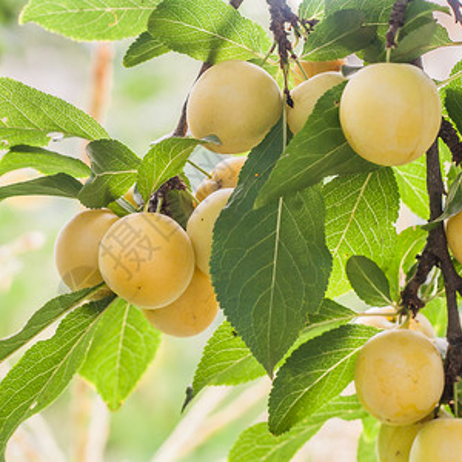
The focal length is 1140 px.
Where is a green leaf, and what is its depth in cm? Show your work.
Pixel: (270, 257)
Edge pixels: (270, 368), (276, 125)
Size in the image = √((276 - 270)² + (368 - 125)²) = 243 px
Real size ≈ 7.3 cm
Depth = focal length × real size / size in the image = 1140 × 7.3 / 243 = 34.2 cm
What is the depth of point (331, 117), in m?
0.332
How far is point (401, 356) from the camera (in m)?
0.362
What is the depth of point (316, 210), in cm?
34.9
